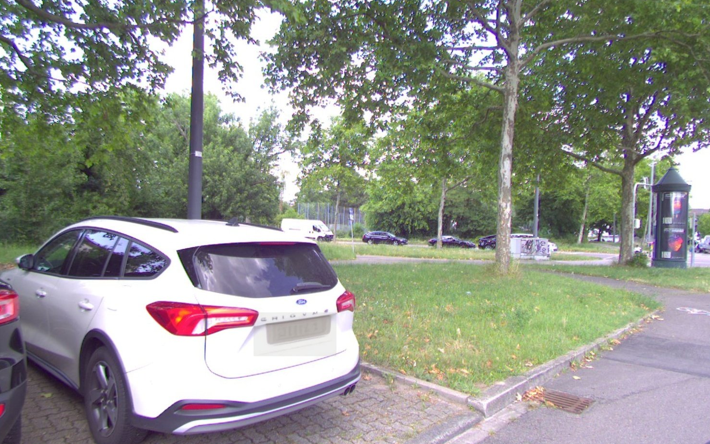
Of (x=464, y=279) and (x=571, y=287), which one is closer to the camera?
(x=571, y=287)

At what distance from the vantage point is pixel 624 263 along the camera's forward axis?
71.1ft

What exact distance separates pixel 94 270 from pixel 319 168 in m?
38.9

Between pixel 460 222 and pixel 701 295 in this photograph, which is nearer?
pixel 701 295

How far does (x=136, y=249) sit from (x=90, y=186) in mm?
21131

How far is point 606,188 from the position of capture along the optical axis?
5640cm

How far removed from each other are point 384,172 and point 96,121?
92.4 feet

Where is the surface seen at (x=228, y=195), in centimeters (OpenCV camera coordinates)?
(-670, -135, 2469)

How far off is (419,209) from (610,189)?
71.6ft

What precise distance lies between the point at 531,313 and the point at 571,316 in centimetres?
97

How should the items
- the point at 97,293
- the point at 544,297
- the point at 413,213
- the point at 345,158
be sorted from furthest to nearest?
1. the point at 413,213
2. the point at 345,158
3. the point at 544,297
4. the point at 97,293

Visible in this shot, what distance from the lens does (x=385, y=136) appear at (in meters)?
36.7

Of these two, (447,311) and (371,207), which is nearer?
(447,311)

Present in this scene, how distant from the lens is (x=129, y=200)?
67.2 feet

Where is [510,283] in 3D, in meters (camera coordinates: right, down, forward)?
(3.59, 1.39, 11.56)

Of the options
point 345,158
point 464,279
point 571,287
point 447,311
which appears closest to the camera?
point 447,311

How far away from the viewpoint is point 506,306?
8.49 metres

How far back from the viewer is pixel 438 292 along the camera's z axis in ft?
31.5

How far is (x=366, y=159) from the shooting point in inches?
1761

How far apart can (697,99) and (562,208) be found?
2322 inches

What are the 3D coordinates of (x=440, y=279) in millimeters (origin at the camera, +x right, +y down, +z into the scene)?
(2105, 1392, 12196)

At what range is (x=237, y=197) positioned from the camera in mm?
24442

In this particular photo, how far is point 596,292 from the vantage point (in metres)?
10.9
